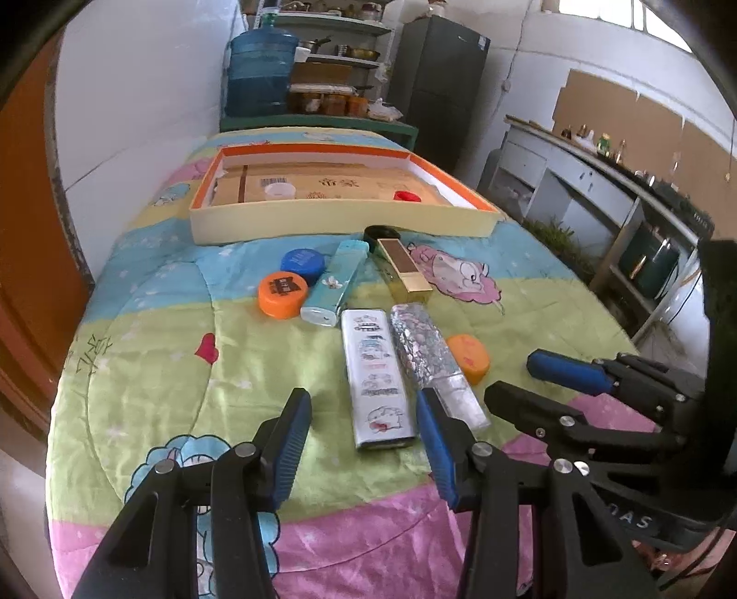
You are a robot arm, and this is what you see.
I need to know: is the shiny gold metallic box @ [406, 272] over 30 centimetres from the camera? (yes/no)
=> No.
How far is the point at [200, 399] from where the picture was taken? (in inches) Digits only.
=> 4.5
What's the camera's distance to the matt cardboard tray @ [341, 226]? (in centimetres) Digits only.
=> 22.3
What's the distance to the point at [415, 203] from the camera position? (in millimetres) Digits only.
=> 229
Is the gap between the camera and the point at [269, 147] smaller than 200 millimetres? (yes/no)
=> No.
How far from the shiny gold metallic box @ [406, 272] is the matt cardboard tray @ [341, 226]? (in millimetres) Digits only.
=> 77
